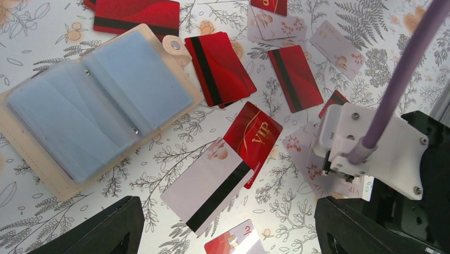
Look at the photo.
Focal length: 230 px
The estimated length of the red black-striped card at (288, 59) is 8.5 cm.
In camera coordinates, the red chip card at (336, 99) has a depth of 30.7 cm.
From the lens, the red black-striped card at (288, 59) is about 29.8 cm away.
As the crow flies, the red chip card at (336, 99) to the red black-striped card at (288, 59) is 8.5 cm.
